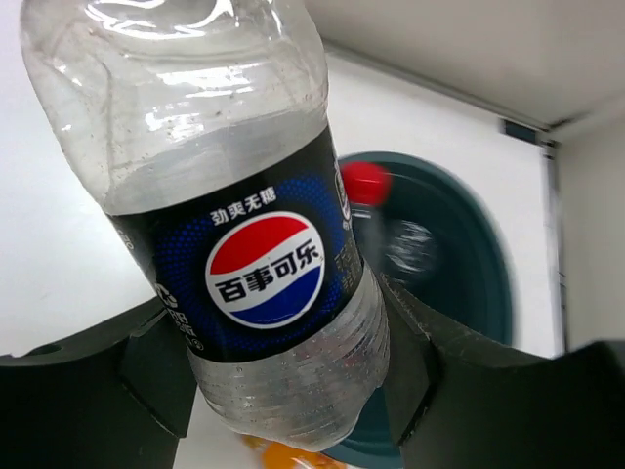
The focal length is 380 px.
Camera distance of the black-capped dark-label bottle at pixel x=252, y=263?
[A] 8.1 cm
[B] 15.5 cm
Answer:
[A]
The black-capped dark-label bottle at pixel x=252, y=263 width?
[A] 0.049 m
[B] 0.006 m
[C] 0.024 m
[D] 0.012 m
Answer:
[A]
